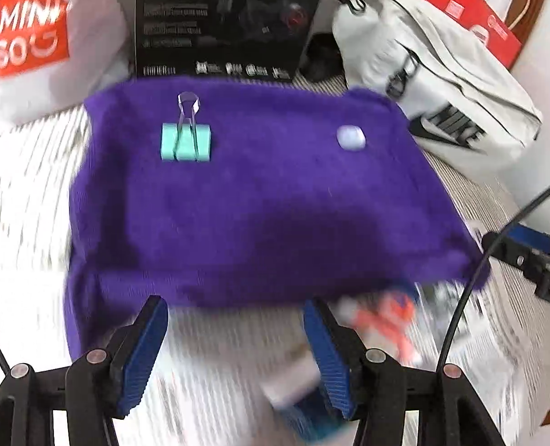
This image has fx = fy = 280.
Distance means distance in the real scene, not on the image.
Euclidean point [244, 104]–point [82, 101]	184 mm
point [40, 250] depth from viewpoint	151 mm
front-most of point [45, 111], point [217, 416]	point [217, 416]
